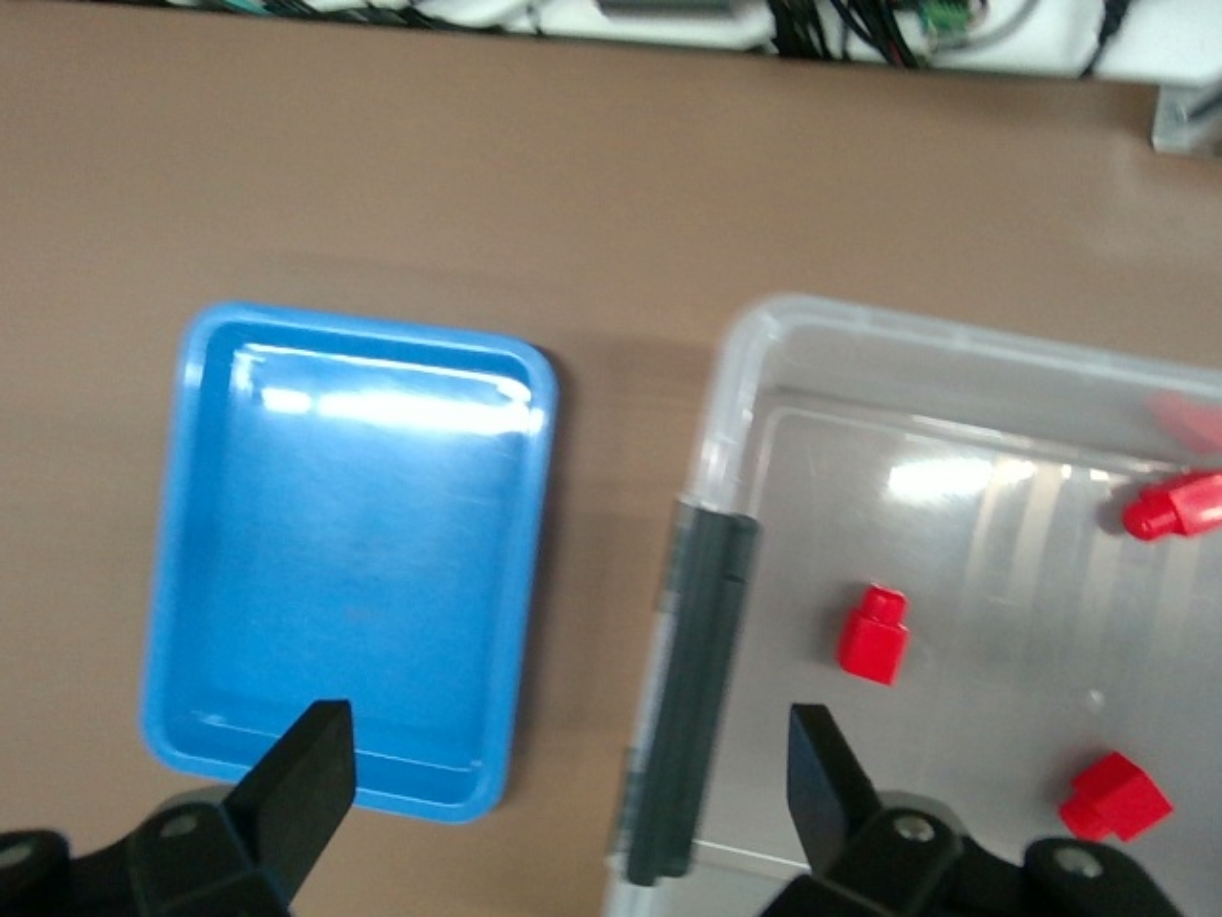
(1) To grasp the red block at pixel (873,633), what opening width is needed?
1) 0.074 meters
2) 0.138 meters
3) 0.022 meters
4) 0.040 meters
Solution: 4
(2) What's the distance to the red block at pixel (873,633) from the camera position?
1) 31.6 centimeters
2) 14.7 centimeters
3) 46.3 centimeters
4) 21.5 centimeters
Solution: 3
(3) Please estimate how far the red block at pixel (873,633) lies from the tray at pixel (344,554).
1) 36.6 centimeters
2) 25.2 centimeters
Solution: 1
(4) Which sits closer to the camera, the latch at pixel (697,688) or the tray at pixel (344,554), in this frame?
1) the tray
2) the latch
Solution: 2
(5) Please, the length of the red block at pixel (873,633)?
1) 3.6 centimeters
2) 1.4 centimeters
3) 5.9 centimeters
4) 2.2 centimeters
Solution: 3
